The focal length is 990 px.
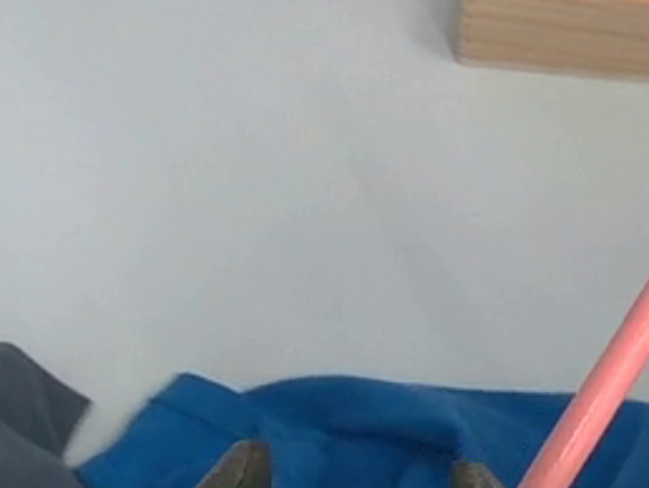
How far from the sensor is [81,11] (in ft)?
1.836

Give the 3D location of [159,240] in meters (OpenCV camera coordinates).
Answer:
(-0.078, -0.001, 0.473)

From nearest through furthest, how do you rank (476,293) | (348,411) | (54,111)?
1. (348,411)
2. (476,293)
3. (54,111)

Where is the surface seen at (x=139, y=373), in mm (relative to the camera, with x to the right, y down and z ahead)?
(-82, 58, 435)

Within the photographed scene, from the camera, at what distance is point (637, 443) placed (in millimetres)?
344

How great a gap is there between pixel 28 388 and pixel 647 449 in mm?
247

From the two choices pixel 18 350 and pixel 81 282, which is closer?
pixel 18 350

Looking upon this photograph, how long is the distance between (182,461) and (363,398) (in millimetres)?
77

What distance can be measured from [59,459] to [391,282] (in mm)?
164

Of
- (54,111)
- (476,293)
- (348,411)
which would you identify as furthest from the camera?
(54,111)

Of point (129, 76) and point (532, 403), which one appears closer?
point (532, 403)

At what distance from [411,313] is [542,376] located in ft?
0.212

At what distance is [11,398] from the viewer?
396 mm

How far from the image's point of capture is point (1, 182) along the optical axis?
0.500 meters

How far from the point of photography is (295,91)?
0.516m

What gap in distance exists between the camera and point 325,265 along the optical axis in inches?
18.02

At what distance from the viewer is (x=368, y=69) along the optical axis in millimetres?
520

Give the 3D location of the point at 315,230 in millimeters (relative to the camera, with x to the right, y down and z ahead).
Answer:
(-4, -5, 469)

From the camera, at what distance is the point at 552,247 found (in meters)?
0.453

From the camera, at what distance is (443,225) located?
465 mm

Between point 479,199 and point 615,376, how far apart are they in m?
0.372

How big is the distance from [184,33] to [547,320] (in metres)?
0.251
